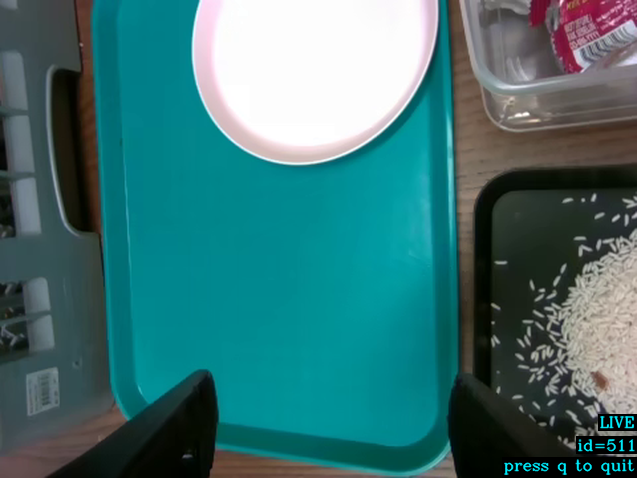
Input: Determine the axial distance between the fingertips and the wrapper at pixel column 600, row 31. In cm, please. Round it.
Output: 17 centimeters.
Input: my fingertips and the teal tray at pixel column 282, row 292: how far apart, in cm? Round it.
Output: 25 centimeters.
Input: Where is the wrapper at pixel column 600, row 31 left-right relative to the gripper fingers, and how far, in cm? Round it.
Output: Right: 14 centimeters.
